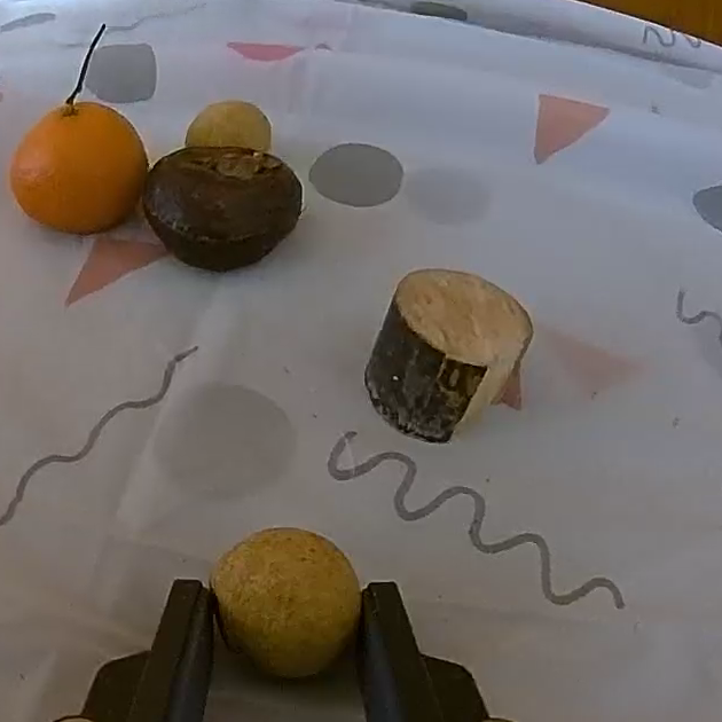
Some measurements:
**Question:** Scanning the photo from top to bottom, which of the small yellow fruit near (288,595) or the dark brown round fruit near (218,206) would you reach last?
**Answer:** The small yellow fruit

**Question:** In a coordinate system for this image where y increases upward, would the small yellow fruit near (288,595) get a higher y value than the dark brown round fruit near (218,206)?
**Answer:** No

**Question:** In a depth map from this camera where larger values mean farther, would the small yellow fruit near (288,595) have a larger value than the dark brown round fruit near (218,206)?
**Answer:** No

